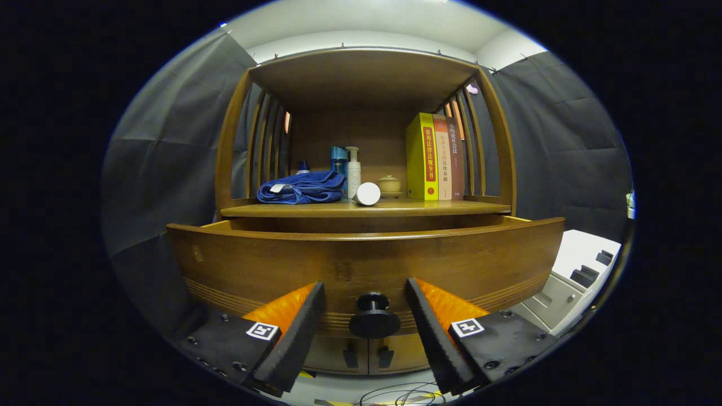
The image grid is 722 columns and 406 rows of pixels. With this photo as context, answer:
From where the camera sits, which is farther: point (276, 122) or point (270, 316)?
point (276, 122)

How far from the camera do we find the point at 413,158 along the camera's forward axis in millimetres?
538

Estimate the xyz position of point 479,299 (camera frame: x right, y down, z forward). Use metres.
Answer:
(0.128, 0.116, 0.157)

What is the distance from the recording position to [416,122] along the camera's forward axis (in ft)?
1.538

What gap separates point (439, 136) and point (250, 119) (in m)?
1.022

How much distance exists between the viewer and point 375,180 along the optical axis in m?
0.619

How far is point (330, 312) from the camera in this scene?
0.495 ft

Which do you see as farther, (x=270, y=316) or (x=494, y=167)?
(x=494, y=167)

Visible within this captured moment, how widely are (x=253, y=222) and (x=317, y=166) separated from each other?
0.368m

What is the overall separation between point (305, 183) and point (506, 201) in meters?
0.420

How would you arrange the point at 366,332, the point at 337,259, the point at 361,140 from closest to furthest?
the point at 366,332
the point at 337,259
the point at 361,140

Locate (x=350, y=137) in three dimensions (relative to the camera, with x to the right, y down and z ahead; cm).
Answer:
(-5.4, -29.6, 60.4)

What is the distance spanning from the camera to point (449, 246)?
14.8cm

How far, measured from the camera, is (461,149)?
44.8 cm

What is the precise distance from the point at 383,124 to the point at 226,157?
20.79 inches

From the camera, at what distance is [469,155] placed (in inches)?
16.59

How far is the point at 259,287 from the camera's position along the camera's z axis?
0.148m

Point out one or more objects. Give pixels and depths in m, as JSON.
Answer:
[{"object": "crumpled blue cloth towel", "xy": [301, 188], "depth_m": 0.359}, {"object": "yellow book", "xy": [422, 157], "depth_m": 0.464}, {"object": "polished wooden countertop", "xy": [366, 209], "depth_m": 0.276}, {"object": "white plastic pump bottle", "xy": [353, 172], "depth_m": 0.569}]
